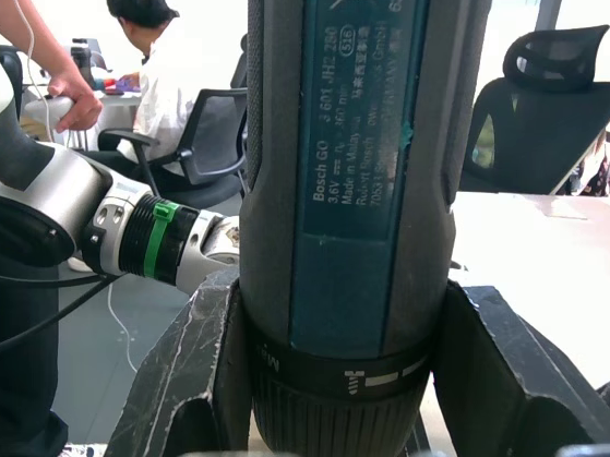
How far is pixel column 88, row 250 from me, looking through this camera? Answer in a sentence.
Seen from the camera, pixel column 88, row 250 lies at a depth of 28.1 cm.
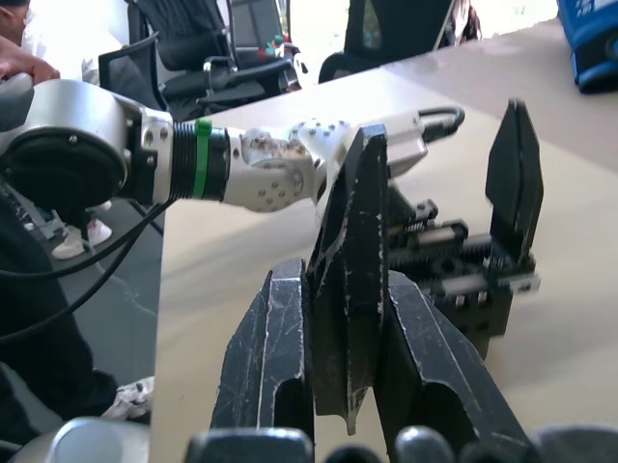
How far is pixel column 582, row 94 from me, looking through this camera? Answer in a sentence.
Seen from the camera, pixel column 582, row 94 lies at a depth of 45.5 cm.
